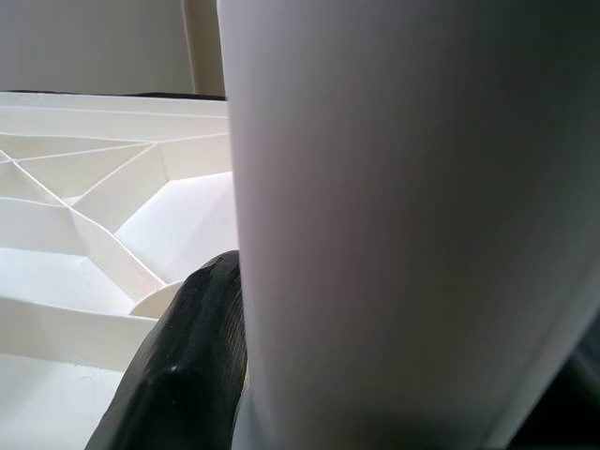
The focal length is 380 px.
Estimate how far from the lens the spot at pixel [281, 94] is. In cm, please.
5.2 centimetres.

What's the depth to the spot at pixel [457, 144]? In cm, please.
4.6 centimetres.

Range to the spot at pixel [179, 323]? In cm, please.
6.2 centimetres.

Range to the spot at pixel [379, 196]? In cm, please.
5.1 centimetres.

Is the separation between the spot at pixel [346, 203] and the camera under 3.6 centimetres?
Nope.

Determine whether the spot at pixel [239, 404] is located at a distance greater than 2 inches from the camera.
Yep.

